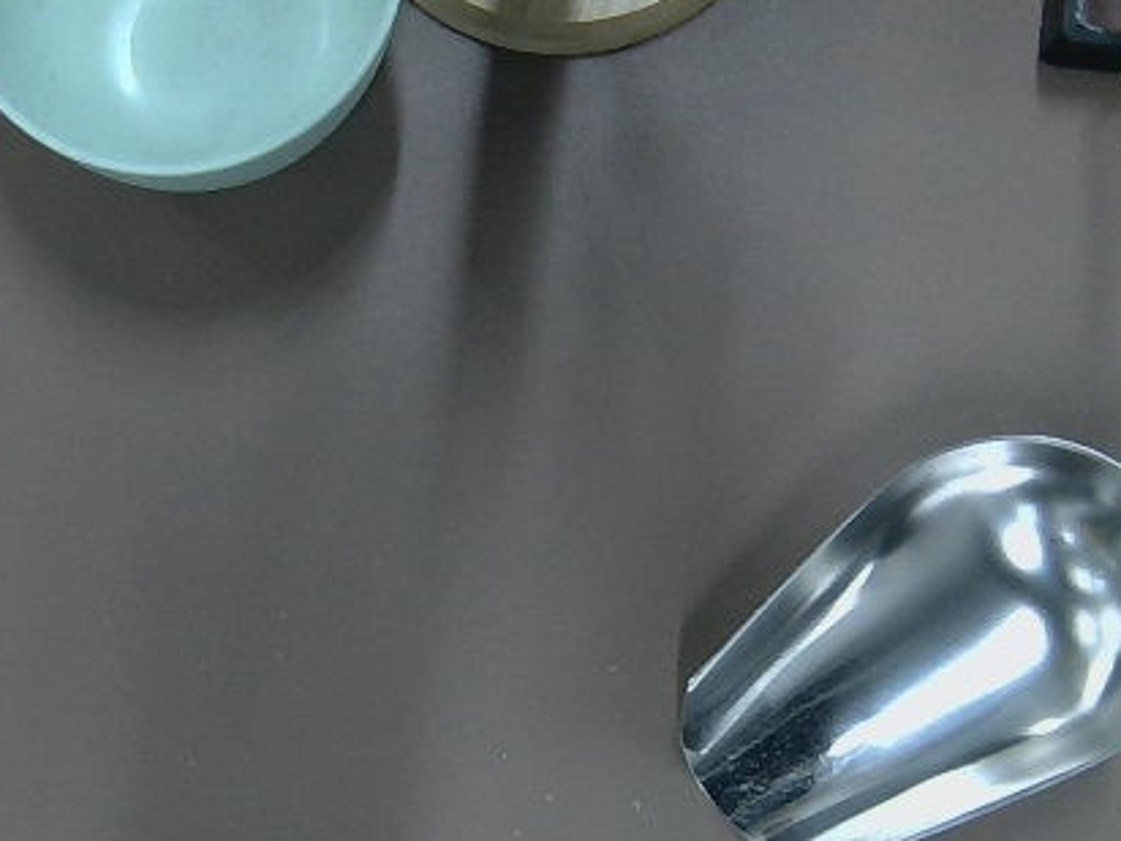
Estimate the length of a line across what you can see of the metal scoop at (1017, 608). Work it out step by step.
Real size ≈ 9.6 cm
Edge pixels: (950, 449), (1084, 765)
Size in pixels = √((1084 - 950)² + (765 - 449)²) = 343 px
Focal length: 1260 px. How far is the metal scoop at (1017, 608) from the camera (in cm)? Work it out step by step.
Distance from the camera = focal length × real size / size in pixels = 1260 × 9.6 / 343 = 35.3 cm
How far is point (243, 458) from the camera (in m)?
0.401
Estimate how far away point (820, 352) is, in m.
0.396
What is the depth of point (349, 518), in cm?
39.8
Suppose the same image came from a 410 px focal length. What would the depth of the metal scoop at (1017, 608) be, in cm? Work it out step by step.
Distance from the camera = focal length × real size / size in pixels = 410 × 9.6 / 343 = 11.5 cm
